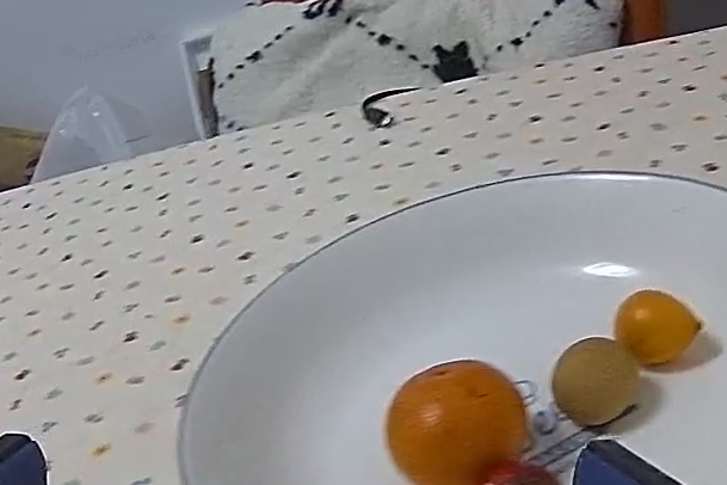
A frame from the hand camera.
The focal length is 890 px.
To look directly at the brownish-green fruit @ (597, 379), should a person facing the camera head-on turn left or right? Answer in JSON.
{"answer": "left"}
After flipping this image so top swaps with bottom, is the brownish-green fruit @ (597, 379) on the right or left? Answer in JSON.
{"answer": "right"}
